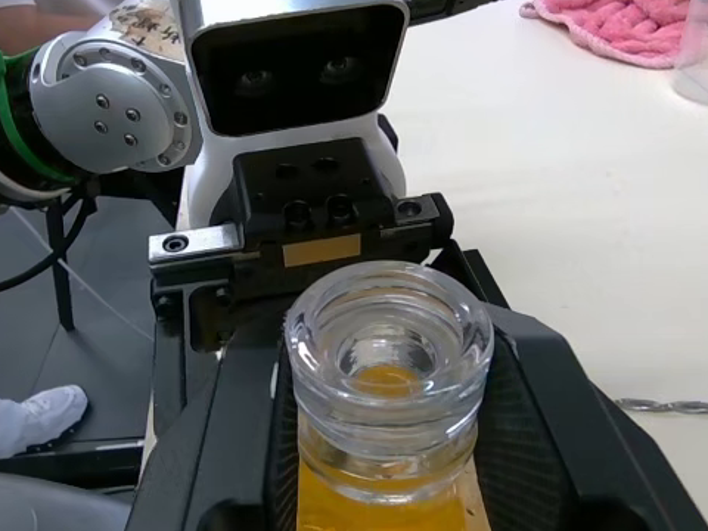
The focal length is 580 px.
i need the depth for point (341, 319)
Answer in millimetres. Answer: Approximately 87 millimetres.
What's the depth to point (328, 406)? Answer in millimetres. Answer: Approximately 76 millimetres.
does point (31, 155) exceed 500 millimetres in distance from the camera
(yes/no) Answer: No.
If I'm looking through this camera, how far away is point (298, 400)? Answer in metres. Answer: Approximately 0.080 metres.
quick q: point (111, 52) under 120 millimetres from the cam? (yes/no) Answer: No.
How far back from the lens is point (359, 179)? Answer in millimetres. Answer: Approximately 133 millimetres.
